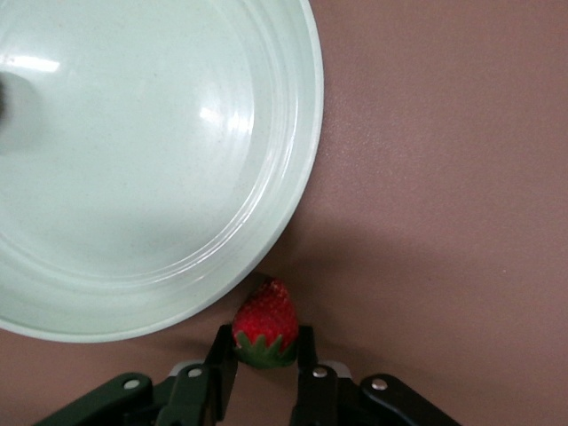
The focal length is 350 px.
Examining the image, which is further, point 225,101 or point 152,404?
point 225,101

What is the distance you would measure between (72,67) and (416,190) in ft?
0.540

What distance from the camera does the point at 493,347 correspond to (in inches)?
6.05

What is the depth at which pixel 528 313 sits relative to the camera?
15.2cm

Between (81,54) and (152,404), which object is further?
(81,54)

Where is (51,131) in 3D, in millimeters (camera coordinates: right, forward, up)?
(-108, 156, 39)

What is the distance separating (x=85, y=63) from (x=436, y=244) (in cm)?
17.7

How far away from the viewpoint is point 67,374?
0.165 meters

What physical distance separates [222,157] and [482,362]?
14.9cm

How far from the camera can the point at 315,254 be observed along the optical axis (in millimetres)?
156

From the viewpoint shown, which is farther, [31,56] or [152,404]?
[31,56]

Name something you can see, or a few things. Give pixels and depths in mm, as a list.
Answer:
- strawberry (264, 324): 136 mm

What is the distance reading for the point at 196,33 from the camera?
150mm

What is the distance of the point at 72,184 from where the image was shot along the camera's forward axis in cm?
15.7

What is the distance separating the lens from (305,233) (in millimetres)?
156

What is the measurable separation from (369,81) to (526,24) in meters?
0.070

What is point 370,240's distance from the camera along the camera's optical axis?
0.154 m

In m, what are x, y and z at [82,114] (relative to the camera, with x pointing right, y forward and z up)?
(-0.093, 0.155, 0.046)
